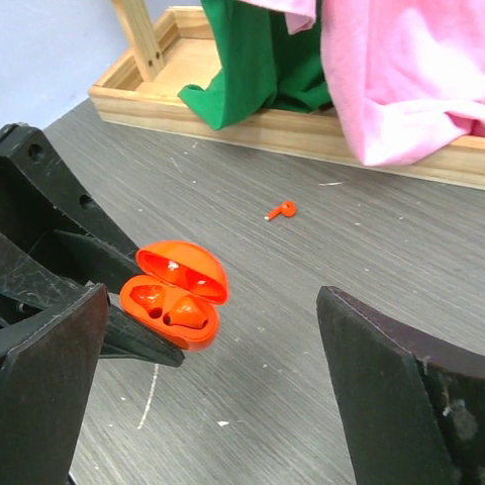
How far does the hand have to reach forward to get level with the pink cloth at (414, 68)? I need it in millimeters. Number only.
312
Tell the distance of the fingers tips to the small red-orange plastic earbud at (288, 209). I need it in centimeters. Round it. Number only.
28
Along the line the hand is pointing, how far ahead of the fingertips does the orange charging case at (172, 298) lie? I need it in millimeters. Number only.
18
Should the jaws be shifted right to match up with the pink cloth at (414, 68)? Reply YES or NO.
YES
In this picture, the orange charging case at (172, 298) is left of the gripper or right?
left
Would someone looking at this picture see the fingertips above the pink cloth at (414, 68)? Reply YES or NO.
NO
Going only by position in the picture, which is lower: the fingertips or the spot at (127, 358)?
the spot at (127, 358)
